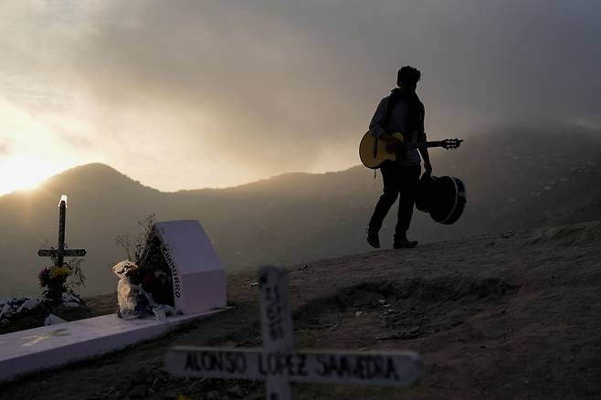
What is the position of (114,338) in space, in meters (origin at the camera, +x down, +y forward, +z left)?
(1.57, 5.88, 2.11)

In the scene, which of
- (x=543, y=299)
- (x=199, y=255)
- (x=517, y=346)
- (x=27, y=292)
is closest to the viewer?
(x=517, y=346)

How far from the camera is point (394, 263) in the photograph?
24.4ft

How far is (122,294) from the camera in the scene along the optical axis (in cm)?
721

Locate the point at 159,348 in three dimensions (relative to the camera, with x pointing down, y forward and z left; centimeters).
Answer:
(165, 575, 157)

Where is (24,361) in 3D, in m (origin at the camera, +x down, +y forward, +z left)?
(1.65, 5.28, 2.82)

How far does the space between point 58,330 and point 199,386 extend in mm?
3337

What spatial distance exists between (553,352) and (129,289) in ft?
18.0

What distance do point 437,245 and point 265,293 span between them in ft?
23.0

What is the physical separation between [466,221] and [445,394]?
5631 cm

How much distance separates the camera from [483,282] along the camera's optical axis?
5.54m

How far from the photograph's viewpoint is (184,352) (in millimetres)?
2248

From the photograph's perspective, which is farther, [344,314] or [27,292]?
[27,292]

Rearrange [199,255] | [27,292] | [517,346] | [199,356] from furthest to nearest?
[27,292] > [199,255] > [517,346] > [199,356]

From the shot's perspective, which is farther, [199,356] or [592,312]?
[592,312]

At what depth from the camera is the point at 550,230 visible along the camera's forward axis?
24.6ft

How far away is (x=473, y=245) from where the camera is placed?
8.00m

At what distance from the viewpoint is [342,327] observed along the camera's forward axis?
5.21 m

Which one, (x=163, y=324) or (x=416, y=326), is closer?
(x=416, y=326)

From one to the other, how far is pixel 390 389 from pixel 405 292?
2.74 metres

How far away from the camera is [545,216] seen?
45.8 m

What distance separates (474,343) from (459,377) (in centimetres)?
66

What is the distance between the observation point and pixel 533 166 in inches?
2744
